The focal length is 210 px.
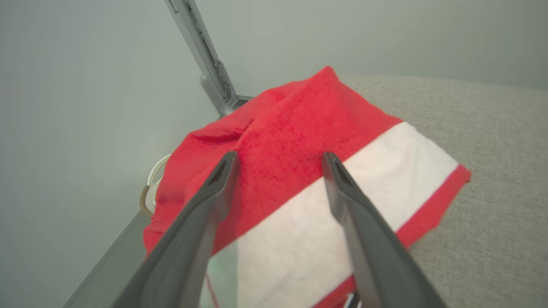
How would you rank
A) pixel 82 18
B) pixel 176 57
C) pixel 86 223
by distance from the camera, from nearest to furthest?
pixel 82 18 → pixel 86 223 → pixel 176 57

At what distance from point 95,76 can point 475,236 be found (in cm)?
62.8

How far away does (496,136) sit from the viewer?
0.610ft

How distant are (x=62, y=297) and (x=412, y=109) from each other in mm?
772

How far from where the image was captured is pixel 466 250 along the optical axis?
0.137 m

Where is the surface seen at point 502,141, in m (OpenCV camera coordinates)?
(0.209, -0.005, 0.181)

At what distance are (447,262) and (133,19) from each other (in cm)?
66.2

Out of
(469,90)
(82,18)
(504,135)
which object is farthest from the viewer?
(82,18)

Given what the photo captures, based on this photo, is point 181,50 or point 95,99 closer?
point 95,99

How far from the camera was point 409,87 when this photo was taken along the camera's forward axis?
266 millimetres

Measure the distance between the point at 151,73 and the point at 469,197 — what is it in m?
0.636

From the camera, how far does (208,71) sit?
685 mm

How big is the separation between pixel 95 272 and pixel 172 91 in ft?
1.661

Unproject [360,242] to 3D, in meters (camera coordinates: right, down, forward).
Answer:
(0.027, 0.030, 0.066)

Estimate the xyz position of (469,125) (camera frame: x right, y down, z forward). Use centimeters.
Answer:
(19.4, -2.1, 20.1)

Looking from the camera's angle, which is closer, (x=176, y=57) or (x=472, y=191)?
(x=472, y=191)

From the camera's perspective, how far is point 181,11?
1.836 feet

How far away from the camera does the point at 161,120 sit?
1.882 feet

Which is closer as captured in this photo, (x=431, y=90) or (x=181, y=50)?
(x=431, y=90)

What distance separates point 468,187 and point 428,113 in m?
0.094

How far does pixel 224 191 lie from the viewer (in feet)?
0.268

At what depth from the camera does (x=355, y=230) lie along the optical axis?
69 millimetres

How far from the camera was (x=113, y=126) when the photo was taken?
47.2 centimetres
